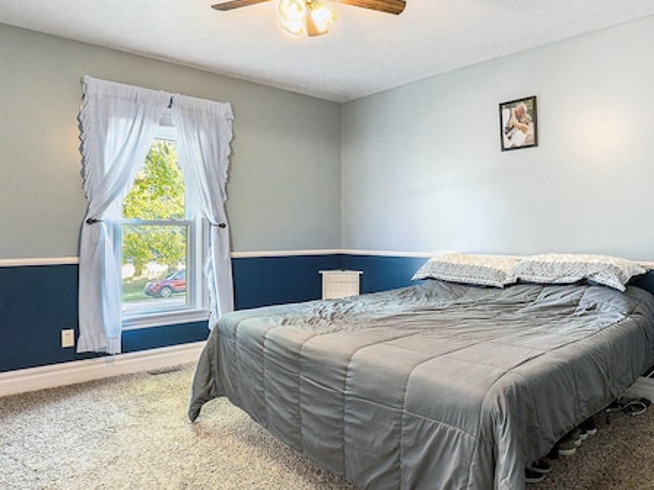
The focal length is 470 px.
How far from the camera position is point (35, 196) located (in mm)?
3455

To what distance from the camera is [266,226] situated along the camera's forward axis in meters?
4.53

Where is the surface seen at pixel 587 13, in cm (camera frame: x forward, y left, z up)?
(279, -168, 149)

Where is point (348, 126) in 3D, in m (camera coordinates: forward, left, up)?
(5.00, -0.24, 1.29)

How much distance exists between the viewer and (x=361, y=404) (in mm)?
1750

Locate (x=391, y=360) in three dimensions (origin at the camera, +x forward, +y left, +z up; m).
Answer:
(1.73, -0.25, -0.43)

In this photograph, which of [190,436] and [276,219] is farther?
[276,219]

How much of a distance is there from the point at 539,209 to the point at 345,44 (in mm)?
1912

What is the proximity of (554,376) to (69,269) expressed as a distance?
332cm

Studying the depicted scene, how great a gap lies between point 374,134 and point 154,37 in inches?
84.6

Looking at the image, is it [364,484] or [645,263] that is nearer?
[364,484]

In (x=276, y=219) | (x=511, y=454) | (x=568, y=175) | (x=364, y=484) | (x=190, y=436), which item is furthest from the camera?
(x=276, y=219)

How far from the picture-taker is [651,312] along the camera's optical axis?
8.19 ft

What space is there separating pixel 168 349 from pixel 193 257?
0.78 m

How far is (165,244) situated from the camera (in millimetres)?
4077

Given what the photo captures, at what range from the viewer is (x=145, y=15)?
3100 mm

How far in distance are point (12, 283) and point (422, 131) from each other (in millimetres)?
3342

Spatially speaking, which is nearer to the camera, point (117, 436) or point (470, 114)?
point (117, 436)

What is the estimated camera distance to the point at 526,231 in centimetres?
344

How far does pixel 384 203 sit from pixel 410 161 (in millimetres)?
515

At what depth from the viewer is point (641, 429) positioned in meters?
2.39

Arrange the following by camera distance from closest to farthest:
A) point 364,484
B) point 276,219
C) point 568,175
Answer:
1. point 364,484
2. point 568,175
3. point 276,219

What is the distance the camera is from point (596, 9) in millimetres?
2724
